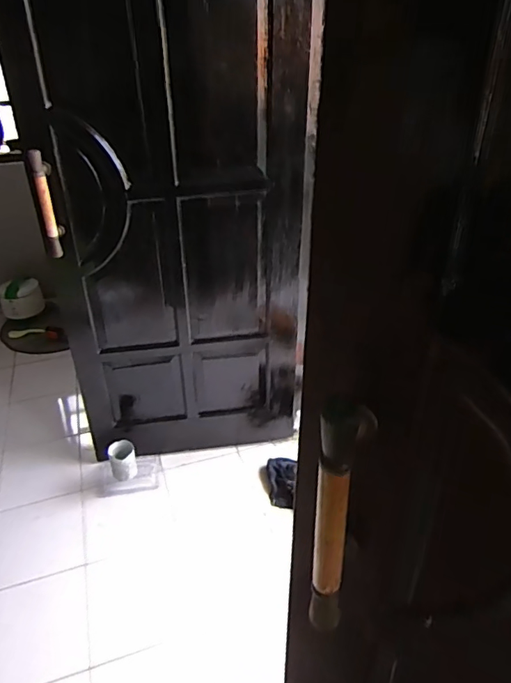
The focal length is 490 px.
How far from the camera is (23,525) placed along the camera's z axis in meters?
1.730

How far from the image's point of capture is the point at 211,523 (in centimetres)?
188.9

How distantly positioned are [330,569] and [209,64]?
3.941 feet

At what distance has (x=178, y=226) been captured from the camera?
1.416 m

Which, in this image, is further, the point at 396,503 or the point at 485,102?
the point at 396,503

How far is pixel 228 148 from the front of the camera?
1328 millimetres

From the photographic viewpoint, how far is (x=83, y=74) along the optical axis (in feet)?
3.918

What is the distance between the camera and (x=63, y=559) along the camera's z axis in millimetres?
1681

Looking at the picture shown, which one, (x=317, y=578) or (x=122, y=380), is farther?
(x=122, y=380)

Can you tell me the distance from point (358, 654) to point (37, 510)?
142.7 centimetres

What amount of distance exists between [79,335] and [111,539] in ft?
2.394

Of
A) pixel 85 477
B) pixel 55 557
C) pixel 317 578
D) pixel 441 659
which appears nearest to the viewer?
pixel 317 578

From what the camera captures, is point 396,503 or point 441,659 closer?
point 396,503

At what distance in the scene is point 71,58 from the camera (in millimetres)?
1175

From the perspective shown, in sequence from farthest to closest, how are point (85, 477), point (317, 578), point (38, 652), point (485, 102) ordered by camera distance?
1. point (85, 477)
2. point (38, 652)
3. point (317, 578)
4. point (485, 102)

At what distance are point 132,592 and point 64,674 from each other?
0.342 m

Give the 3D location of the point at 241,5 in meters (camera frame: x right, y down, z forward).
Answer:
(-0.036, -0.838, 1.167)

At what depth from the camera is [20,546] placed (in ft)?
5.530

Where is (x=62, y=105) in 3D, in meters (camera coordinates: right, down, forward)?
(-0.506, -0.616, 1.213)

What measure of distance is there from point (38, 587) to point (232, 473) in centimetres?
75.1

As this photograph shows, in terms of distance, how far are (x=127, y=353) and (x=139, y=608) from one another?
862mm

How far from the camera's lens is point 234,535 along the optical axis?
1881 millimetres

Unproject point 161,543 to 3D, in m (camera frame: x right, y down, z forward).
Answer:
(-0.349, 0.727, 1.827)
